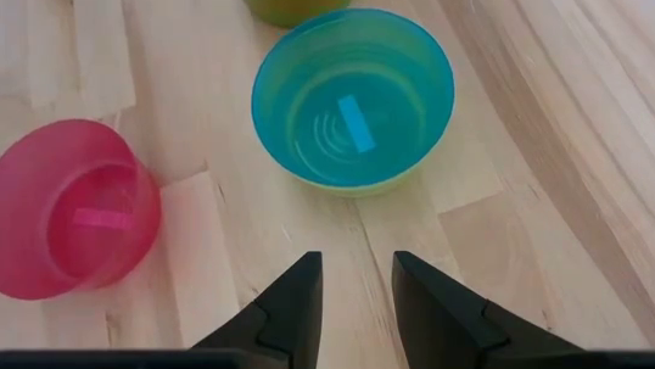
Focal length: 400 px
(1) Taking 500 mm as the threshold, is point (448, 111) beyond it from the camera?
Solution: No.
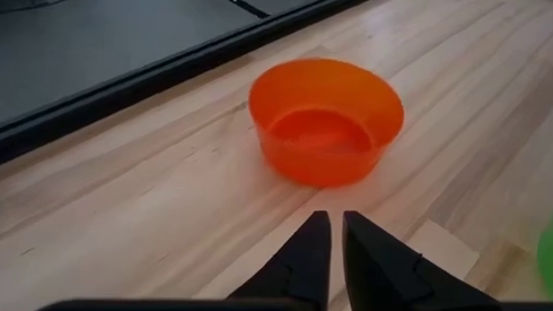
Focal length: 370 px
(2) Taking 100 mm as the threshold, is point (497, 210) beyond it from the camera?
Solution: Yes.
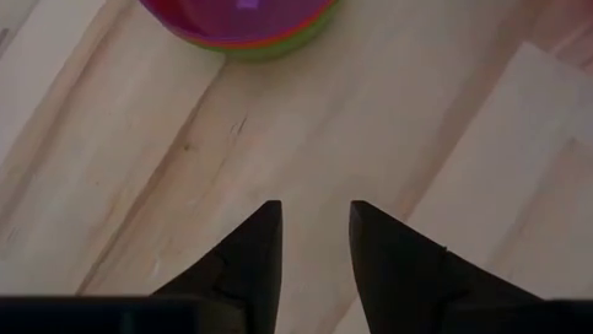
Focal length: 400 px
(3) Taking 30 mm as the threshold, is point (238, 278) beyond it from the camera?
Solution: Yes.
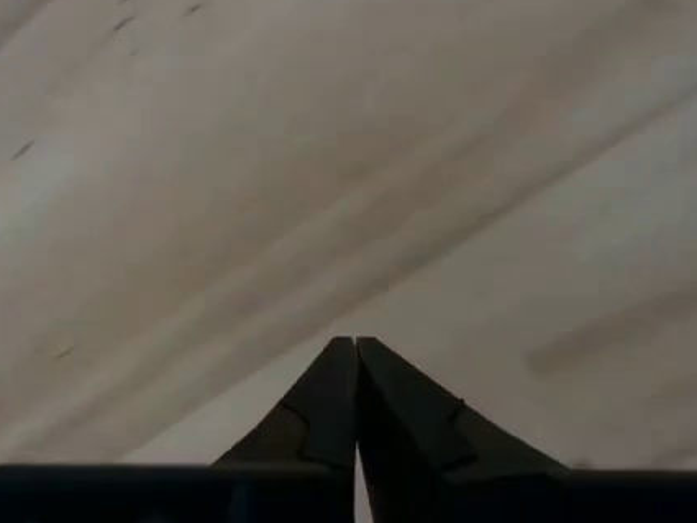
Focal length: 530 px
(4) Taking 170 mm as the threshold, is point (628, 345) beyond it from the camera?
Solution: No.
